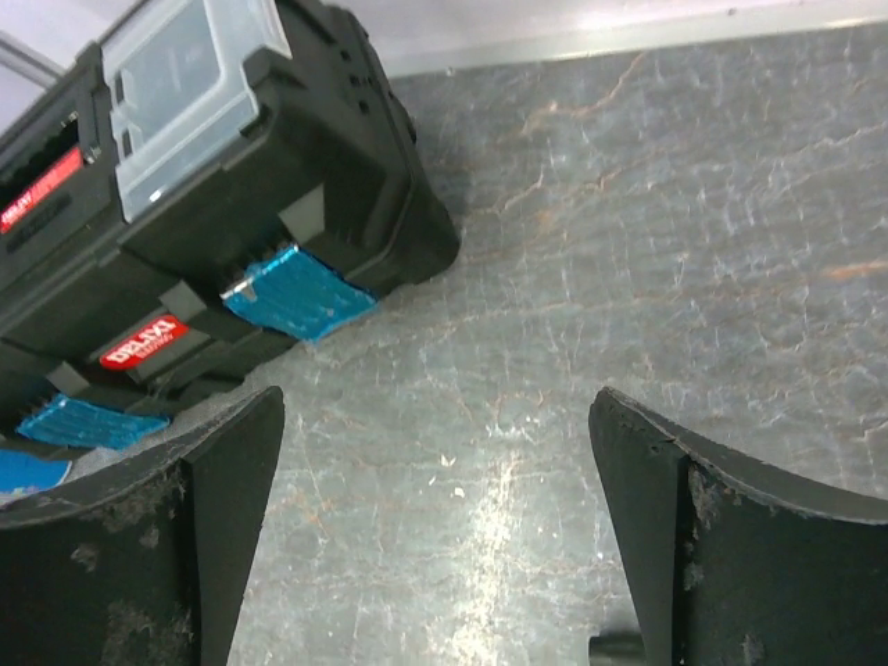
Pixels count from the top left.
Right now, the red label at pixel [164, 329] is 288 mm from the gripper tips.
